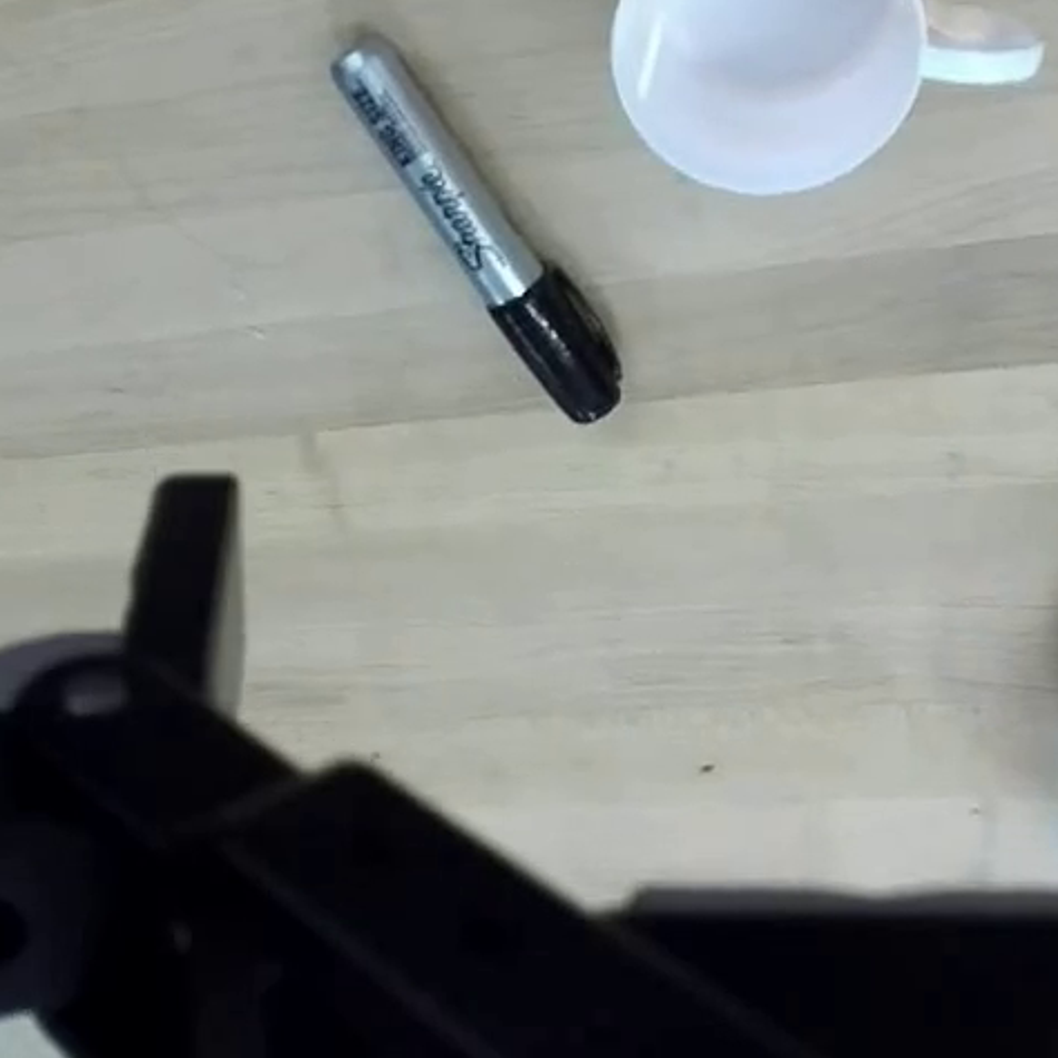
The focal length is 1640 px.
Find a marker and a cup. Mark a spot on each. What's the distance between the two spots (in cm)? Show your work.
Marker: at (478, 226), depth ≈ 49.6 cm
Cup: at (768, 43), depth ≈ 39.3 cm
Difference in the image plane ≈ 7.2 cm
Depth difference = 49.6 − 39.3 = 10.3 cm
Total distance = √(difference in the image plane² + depth difference²) = √(7.2² + 10.3²) = 12.6 cm
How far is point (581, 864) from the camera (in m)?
0.635
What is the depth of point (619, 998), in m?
0.078
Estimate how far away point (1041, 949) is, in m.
0.094
